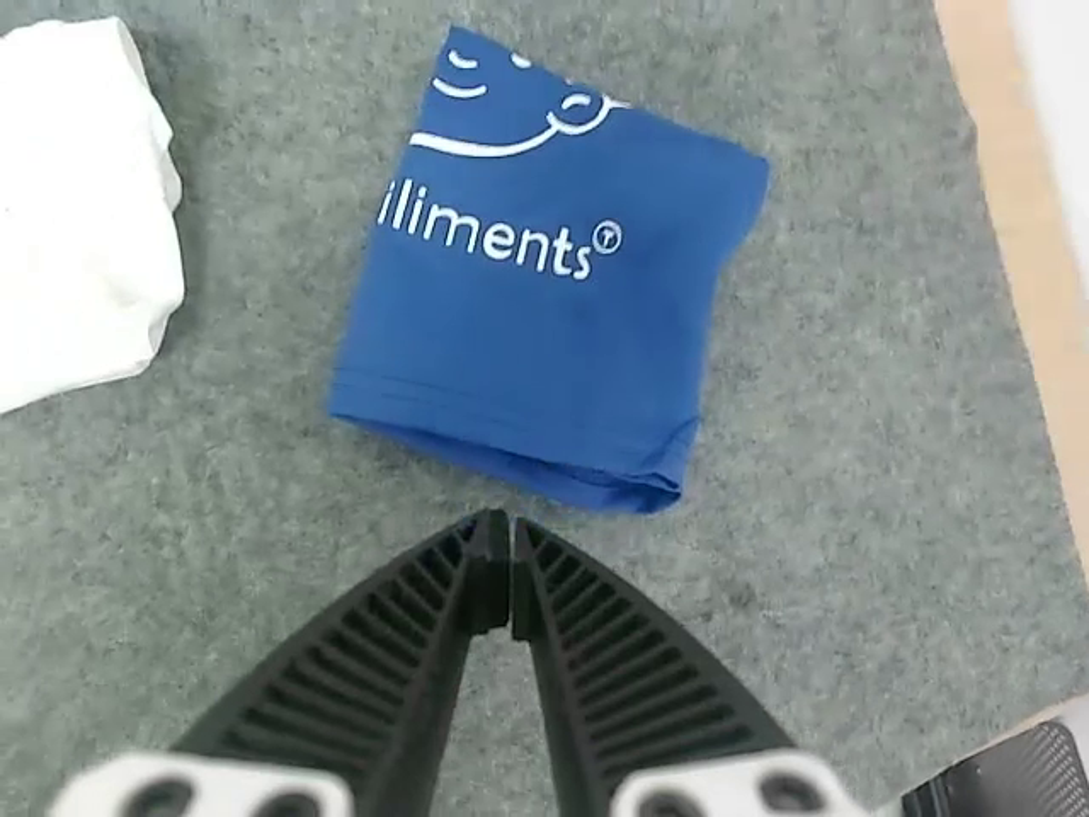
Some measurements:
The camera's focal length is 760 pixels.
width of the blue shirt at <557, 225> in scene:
13.2 centimetres.
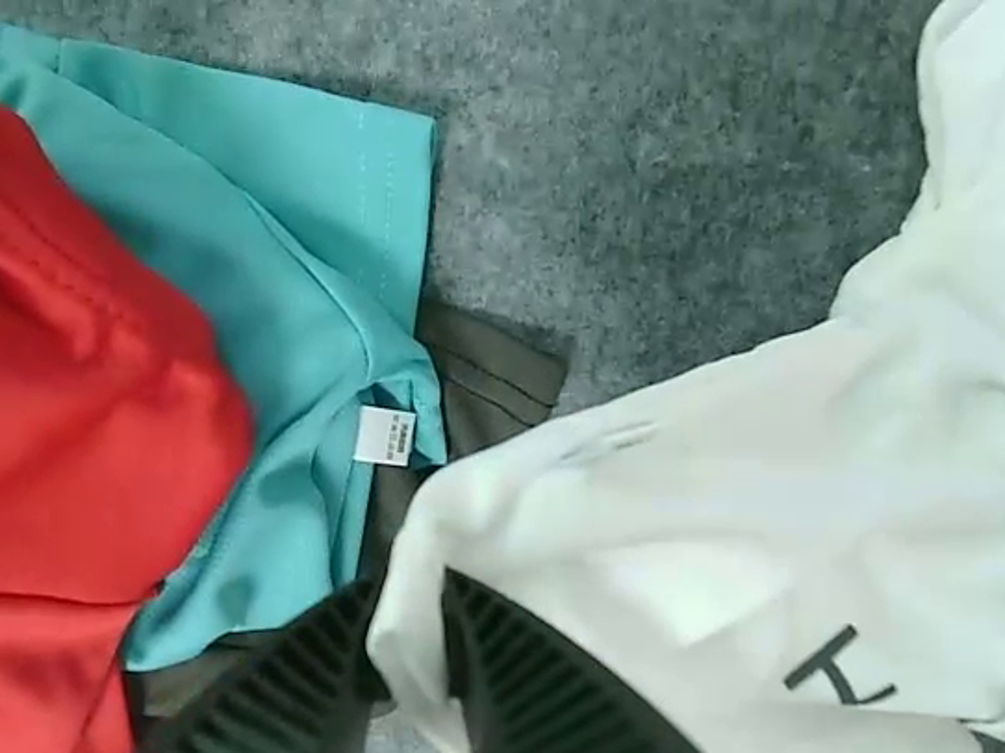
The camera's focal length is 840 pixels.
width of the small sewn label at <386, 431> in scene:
1.4 centimetres.
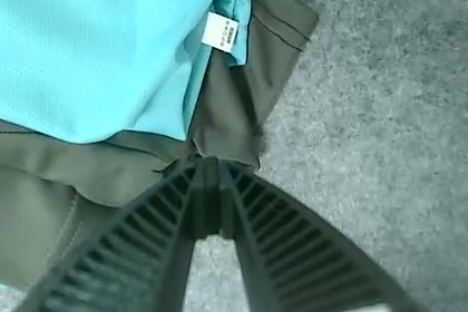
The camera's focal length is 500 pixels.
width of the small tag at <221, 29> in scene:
1.3 centimetres.
